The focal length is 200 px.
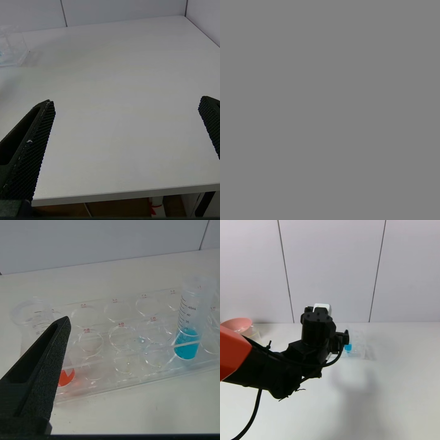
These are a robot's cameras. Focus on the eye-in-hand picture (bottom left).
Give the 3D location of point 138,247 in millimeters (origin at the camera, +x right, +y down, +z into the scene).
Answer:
(58, -167, 391)

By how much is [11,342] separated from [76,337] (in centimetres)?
9.6

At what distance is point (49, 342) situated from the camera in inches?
3.89

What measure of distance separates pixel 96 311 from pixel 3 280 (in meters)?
0.20

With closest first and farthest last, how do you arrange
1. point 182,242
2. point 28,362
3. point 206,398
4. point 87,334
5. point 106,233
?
1. point 28,362
2. point 206,398
3. point 87,334
4. point 106,233
5. point 182,242

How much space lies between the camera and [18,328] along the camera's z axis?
330 mm

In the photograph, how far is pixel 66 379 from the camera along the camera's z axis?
241 mm

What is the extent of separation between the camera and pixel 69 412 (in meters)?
0.25

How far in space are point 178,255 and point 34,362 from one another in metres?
0.41

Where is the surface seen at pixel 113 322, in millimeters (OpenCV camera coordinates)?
(7, -12, 322)

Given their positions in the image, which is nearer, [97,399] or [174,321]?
[97,399]

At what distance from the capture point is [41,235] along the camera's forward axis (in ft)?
1.13

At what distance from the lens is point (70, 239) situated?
358 mm

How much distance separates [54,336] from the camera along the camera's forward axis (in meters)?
0.10

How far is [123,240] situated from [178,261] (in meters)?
0.12

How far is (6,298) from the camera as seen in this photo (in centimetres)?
36.8

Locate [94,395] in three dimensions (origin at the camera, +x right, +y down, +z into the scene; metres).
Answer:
(-0.019, 0.085, 0.259)

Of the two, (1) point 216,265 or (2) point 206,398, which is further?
(1) point 216,265

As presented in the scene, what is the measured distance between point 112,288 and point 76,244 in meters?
0.10

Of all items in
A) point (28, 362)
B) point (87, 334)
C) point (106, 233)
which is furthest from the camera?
point (106, 233)

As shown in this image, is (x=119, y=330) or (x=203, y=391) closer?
(x=203, y=391)

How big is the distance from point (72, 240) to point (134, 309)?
0.549 ft

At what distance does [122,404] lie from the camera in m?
0.25
